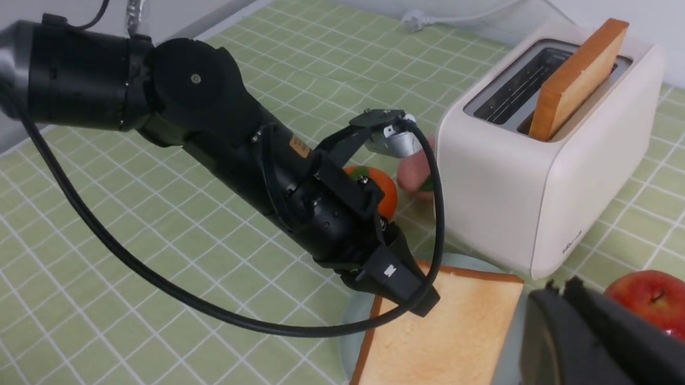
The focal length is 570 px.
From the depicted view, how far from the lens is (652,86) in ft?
1.734

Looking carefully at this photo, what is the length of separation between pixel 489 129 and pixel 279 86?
1.670 ft

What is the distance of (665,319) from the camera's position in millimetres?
439

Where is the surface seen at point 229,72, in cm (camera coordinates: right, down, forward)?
(-7.3, -7.7, 36.8)

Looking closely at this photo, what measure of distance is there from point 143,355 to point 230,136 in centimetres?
33.2

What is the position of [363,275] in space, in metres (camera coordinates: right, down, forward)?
(0.015, 0.058, 0.396)

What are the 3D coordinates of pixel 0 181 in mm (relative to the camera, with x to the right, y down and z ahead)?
(-530, -17, 885)

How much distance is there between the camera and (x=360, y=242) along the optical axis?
1.301 feet

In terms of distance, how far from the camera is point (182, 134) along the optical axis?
364 mm

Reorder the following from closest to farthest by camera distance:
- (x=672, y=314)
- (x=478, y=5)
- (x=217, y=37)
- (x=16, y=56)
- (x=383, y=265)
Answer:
1. (x=16, y=56)
2. (x=383, y=265)
3. (x=672, y=314)
4. (x=478, y=5)
5. (x=217, y=37)

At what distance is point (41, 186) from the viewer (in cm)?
85.1

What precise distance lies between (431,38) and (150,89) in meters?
0.678

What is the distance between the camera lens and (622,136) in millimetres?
516

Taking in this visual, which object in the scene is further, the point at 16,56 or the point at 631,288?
the point at 631,288

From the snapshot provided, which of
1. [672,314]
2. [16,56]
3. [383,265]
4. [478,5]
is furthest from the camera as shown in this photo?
[478,5]

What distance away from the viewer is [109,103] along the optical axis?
346 mm

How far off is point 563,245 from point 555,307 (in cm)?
45.1

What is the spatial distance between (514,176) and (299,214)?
199mm

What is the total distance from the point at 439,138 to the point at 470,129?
32 mm

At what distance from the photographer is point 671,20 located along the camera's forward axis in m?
0.713

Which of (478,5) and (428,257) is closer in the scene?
(428,257)

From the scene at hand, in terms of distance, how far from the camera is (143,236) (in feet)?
2.398
